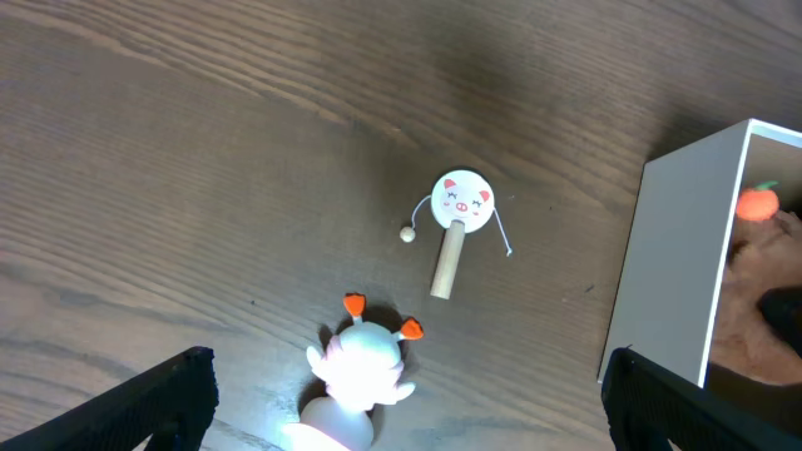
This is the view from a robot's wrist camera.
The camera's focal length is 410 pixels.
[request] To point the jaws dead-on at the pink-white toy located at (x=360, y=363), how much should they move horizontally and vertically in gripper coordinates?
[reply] left 2.9 cm; down 12.7 cm
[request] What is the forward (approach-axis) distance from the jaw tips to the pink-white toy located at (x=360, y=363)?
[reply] 13.0 cm
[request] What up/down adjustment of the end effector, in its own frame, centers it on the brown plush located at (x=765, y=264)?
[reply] down 6.3 cm
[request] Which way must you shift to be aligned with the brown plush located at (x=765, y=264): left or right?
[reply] right
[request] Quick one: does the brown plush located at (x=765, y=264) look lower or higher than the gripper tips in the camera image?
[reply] higher
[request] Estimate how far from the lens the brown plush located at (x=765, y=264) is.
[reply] 25.7 cm
